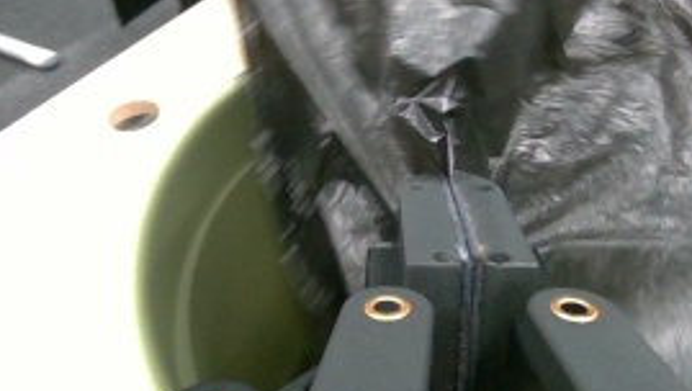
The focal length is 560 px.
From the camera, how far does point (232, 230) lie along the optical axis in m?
0.203

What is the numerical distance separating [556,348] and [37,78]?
77.71 inches

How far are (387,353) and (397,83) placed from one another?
0.089 m

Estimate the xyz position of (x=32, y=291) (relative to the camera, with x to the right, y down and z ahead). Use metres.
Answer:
(-0.205, 0.063, 0.387)

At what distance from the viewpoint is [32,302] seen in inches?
15.02

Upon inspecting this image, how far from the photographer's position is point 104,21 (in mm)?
1987

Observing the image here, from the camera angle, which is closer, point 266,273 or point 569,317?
point 569,317

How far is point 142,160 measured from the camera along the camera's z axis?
474mm

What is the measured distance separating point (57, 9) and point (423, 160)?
7.541ft

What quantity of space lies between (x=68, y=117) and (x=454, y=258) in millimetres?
516

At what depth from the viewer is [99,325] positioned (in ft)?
1.201

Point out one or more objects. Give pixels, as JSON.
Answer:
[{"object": "bag", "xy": [569, 191]}]

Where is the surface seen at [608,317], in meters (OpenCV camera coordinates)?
(0.033, 0.015, 0.067)

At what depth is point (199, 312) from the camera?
18.2 centimetres

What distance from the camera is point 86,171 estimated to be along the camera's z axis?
1.533ft

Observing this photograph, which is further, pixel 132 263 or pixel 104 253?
pixel 104 253

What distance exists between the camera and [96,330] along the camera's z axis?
363 mm

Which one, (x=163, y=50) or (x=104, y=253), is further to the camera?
(x=163, y=50)
